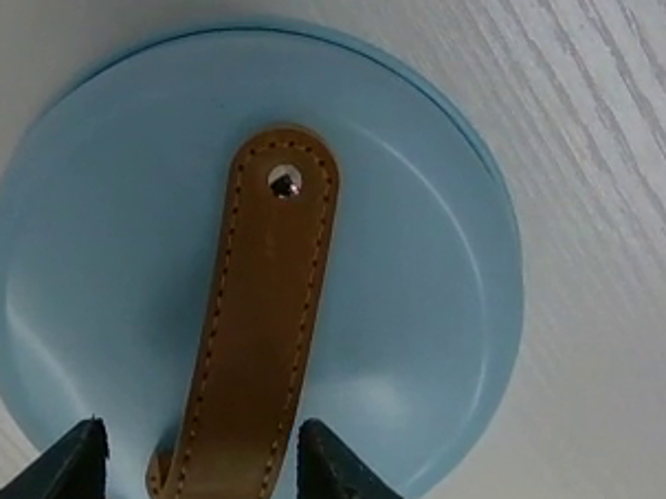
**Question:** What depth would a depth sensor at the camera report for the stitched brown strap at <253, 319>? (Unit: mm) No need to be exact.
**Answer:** 151 mm

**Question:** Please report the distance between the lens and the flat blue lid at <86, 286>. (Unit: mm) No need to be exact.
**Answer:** 158 mm

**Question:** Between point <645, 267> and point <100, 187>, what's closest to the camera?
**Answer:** Point <100, 187>

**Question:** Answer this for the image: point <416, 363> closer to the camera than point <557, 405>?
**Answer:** Yes

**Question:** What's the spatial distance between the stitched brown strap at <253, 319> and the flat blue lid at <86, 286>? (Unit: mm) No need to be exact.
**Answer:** 34 mm

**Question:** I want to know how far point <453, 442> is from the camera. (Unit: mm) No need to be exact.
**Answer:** 171 mm

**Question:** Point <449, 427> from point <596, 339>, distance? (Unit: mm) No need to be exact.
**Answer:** 39 mm

